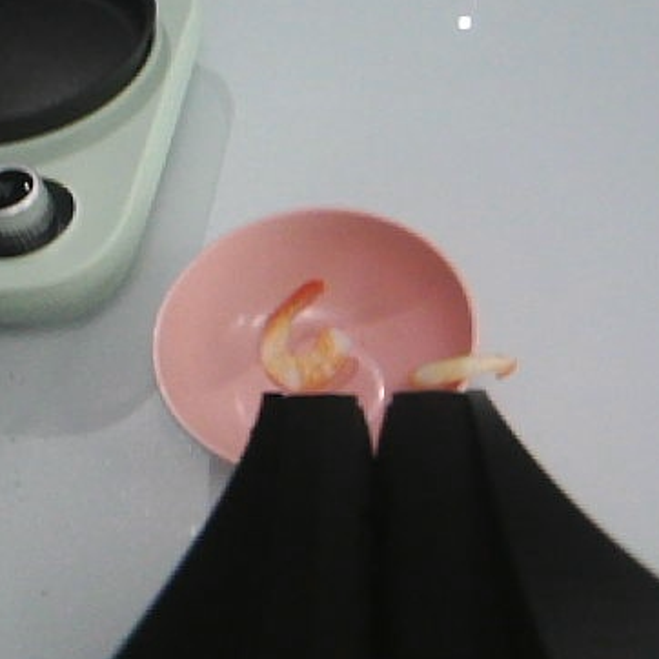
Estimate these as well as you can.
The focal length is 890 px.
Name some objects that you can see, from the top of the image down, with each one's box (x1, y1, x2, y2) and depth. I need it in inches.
1. pink bowl: [153, 209, 477, 462], 16.7 in
2. shrimp: [260, 279, 351, 391], 16.4 in
3. shrimp: [410, 353, 517, 390], 13.9 in

